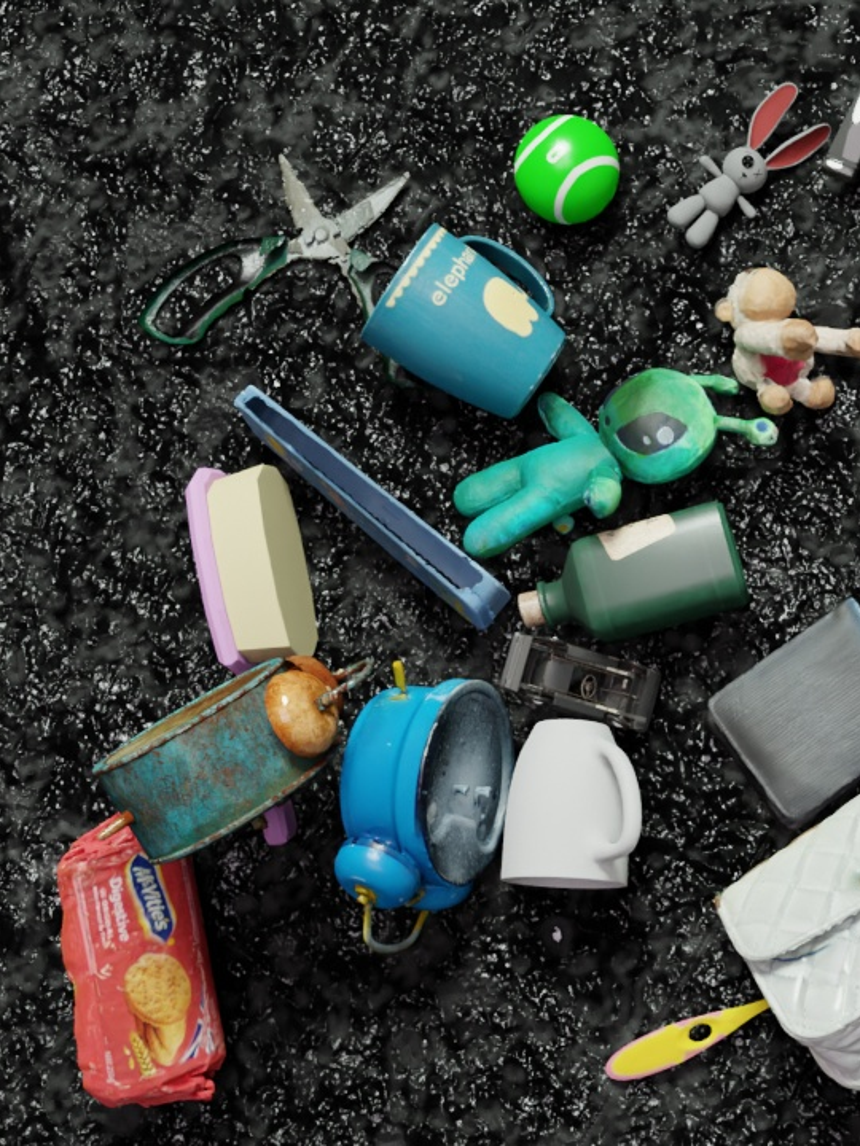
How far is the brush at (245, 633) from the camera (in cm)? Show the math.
Edge pixels: (211, 467), (288, 839)
Real size across the line of sight ≈ 22.8 cm
Apparent size = √((288 - 211)² + (839 - 467)²) = 380 px
Focal length ≈ 1460 px
Distance from the camera = focal length · real size / apparent size = 1460 · 22.8 / 380 = 87.6 cm
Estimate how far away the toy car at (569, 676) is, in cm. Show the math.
Edge pixels: (505, 661), (655, 704)
Real size across the line of sight ≈ 9.2 cm
Apparent size = √((655 - 505)² + (704 - 661)²) = 156 px
Distance from the camera = focal length · real size / apparent size = 1460 · 9.2 / 156 = 86.1 cm
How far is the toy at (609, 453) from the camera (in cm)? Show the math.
Edge pixels: (462, 543), (776, 426)
Real size across the line of sight ≈ 20.0 cm
Apparent size = √((776 - 462)² + (543 - 426)²) = 335 px
Distance from the camera = focal length · real size / apparent size = 1460 · 20.0 / 335 = 87.2 cm
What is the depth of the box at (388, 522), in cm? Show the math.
Edge pixels: (239, 393), (498, 614)
Real size across the line of sight ≈ 20.7 cm
Apparent size = √((498 - 239)² + (614 - 393)²) = 340 px
Distance from the camera = focal length · real size / apparent size = 1460 · 20.7 / 340 = 88.9 cm
